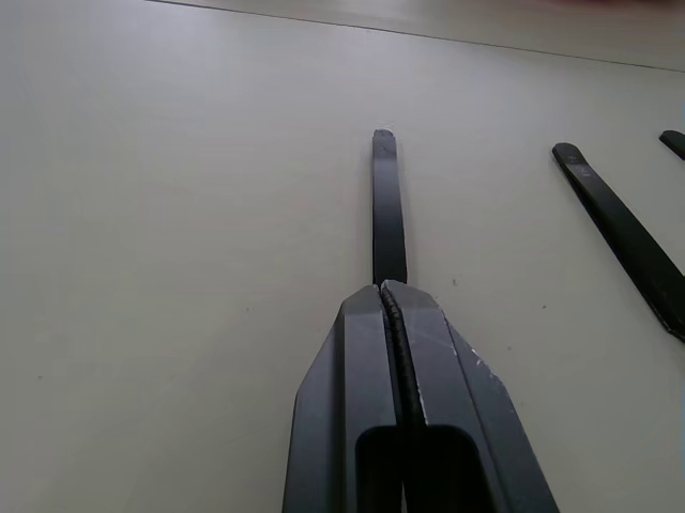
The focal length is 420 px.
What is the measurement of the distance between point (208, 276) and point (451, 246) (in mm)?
71

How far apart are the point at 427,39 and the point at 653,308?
6.97 inches

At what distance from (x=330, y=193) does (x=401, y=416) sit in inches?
3.49

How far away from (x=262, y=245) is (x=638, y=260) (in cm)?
11.1

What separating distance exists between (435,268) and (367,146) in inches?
2.38

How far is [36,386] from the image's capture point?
0.294 feet

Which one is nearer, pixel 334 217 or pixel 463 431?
pixel 463 431

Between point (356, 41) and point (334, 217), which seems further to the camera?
point (356, 41)

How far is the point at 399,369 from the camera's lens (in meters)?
0.067

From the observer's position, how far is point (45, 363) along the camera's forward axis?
9.3 cm

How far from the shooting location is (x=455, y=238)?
13.0cm

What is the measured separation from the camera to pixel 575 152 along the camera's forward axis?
0.546ft

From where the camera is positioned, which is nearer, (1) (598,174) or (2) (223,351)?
(2) (223,351)

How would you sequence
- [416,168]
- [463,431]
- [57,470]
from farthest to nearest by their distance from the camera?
[416,168], [57,470], [463,431]

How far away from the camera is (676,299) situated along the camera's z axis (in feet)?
0.379

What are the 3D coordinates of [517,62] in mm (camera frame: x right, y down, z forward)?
(90, -100, 216)

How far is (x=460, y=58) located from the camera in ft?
0.706

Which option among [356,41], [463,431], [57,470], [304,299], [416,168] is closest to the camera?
[463,431]

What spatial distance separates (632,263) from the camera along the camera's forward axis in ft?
0.421

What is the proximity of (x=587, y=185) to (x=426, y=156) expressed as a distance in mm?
59

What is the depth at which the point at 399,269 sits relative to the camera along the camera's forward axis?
0.115 meters

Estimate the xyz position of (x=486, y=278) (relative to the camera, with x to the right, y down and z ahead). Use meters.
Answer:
(0.041, 0.007, 0.120)

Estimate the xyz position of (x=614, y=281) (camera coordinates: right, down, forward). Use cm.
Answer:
(8.1, 0.8, 12.4)
